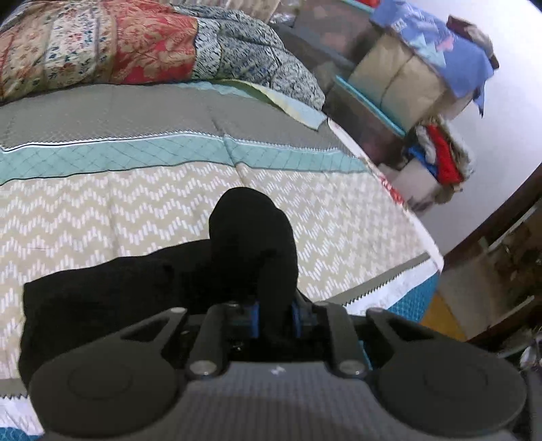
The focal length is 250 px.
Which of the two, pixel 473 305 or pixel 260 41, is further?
pixel 473 305

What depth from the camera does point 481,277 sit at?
1.522 meters

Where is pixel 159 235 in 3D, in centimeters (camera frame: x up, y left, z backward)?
(-0.3, 14.0, -27.7)

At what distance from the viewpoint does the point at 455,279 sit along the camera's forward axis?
161.6 centimetres

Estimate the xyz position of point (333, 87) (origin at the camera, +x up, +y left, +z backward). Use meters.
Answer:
(0.570, -0.218, -0.853)

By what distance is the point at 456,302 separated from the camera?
62.48 inches

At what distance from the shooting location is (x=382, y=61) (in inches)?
26.83

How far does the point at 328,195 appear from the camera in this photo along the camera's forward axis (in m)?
0.491

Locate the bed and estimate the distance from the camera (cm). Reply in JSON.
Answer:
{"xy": [169, 210], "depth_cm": 30.4}

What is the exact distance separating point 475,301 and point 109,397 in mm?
2219

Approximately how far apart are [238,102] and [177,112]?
0.196 m

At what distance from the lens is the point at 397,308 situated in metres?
0.383

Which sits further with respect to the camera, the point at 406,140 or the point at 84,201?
the point at 406,140

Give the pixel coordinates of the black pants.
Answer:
[102,299]

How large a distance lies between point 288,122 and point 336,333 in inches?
25.37

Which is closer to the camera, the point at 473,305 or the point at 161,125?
the point at 161,125

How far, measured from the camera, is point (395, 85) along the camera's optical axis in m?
0.682

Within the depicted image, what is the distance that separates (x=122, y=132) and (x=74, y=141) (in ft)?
0.296

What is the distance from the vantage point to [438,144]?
0.636m
